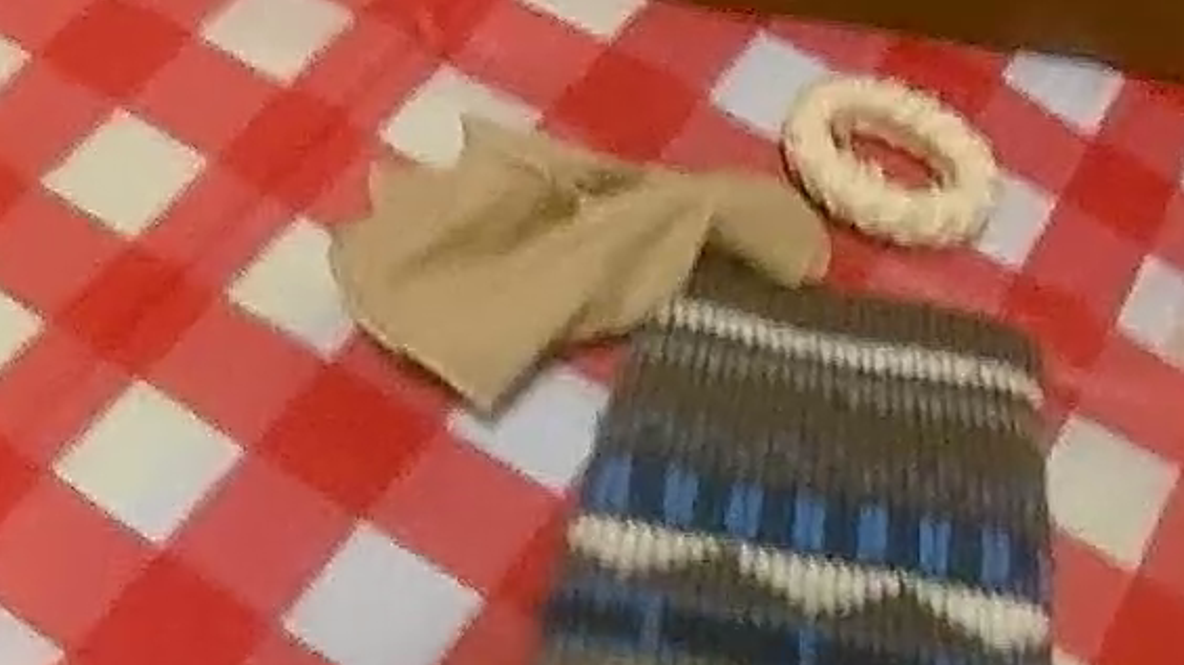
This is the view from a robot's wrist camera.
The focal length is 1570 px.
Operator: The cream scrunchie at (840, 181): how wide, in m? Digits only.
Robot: 0.050
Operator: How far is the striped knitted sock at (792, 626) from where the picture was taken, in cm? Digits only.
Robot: 27.7
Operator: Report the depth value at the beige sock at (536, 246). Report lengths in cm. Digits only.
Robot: 30.9
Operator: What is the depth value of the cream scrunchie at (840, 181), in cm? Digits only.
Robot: 33.8
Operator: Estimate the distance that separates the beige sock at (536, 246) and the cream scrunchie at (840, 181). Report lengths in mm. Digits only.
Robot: 74
